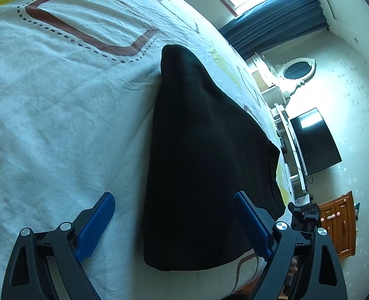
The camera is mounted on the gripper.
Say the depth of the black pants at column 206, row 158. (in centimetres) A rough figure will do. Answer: 13 centimetres or so.
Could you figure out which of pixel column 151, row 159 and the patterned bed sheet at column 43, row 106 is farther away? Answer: pixel column 151, row 159
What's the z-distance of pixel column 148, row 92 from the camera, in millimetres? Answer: I'd estimate 180 millimetres.
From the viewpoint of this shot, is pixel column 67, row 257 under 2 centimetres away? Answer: No
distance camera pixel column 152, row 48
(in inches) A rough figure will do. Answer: Approximately 9 inches.
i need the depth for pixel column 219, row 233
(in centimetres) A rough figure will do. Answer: 12 centimetres or so.
